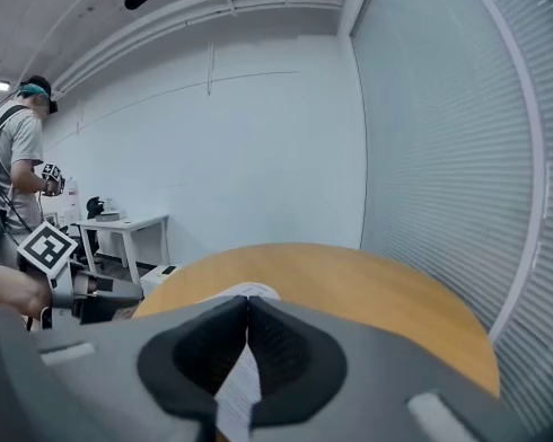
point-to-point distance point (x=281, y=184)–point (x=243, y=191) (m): 0.37
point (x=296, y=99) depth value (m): 1.39
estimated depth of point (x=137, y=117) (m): 1.46
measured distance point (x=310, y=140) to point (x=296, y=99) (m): 0.42
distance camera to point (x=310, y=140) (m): 1.45
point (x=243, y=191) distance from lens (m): 1.59
